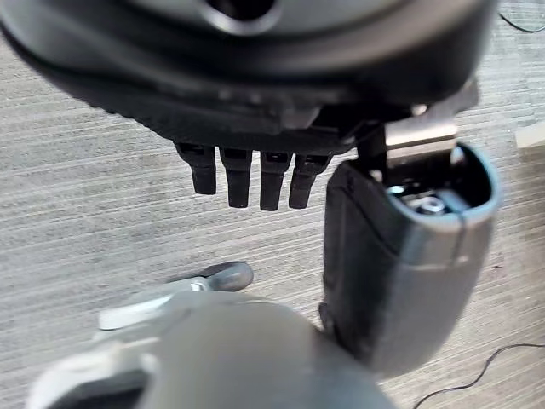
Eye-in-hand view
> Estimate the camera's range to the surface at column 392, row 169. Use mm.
61 mm
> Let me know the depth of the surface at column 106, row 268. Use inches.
20.5 in
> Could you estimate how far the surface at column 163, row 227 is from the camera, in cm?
55.3 cm
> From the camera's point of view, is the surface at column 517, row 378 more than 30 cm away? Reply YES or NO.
YES
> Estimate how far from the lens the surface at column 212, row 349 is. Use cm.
8.7 cm
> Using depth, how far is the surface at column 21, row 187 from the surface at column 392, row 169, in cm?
71.3 cm
